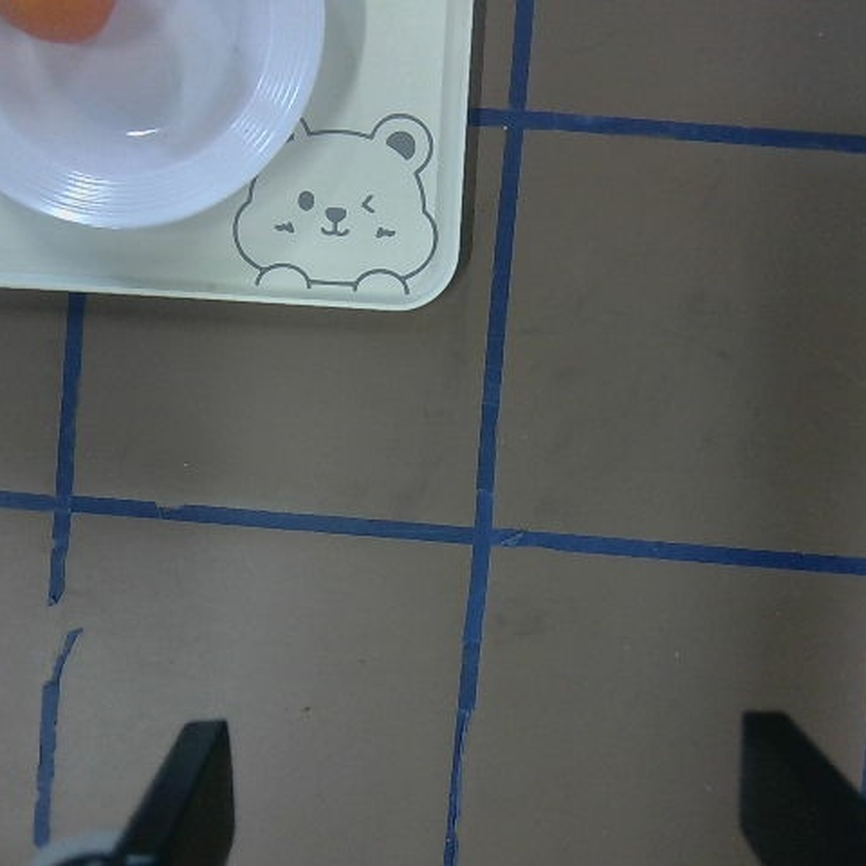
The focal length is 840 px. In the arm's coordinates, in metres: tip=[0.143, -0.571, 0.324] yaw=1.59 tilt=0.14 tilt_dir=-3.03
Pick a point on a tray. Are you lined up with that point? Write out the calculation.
Tray: pixel (349, 221)
Spot straight below the gripper: (450, 547)
Gap right in the image ≈ -0.054 m
Gap up in the image ≈ 0.187 m
Image right, in the arm's axes = (cos(yaw), sin(yaw)) = (cos(1.59), sin(1.59)) = (-0.019, 1.000)
Image up, in the arm's axes = (-sin(yaw), cos(yaw)) = (-1.000, -0.019)
Move = gap right × image right + gap up × image up = -0.054 × (-0.019, 1.000) + 0.187 × (-1.000, -0.019) = (-0.186, -0.058) m
New position = tip + move = (0.143, -0.571) + (-0.186, -0.058) = (-0.043, -0.629) m
Distance to move = √((-0.186)² + (-0.058)²) = 0.195 m
Lined up (within 0.02 m)? 0.195 ≥ 0.02, so no
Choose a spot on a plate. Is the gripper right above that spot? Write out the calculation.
Plate: pixel (132, 127)
Spot straight below the gripper: (450, 547)
Gap right in the image ≈ -0.176 m
Gap up in the image ≈ 0.243 m
Image right, in the arm's axes = (cos(yaw), sin(yaw)) = (cos(1.59), sin(1.59)) = (-0.019, 1.000)
Image up, in the arm's axes = (-sin(yaw), cos(yaw)) = (-1.000, -0.019)
Move = gap right × image right + gap up × image up = -0.176 × (-0.019, 1.000) + 0.243 × (-1.000, -0.019) = (-0.240, -0.181) m
New position = tip + move = (0.143, -0.571) + (-0.240, -0.181) = (-0.097, -0.752) m
Distance to move = √((-0.240)² + (-0.181)²) = 0.301 m
Lined up (within 0.02 m)? 0.301 ≥ 0.02, so no
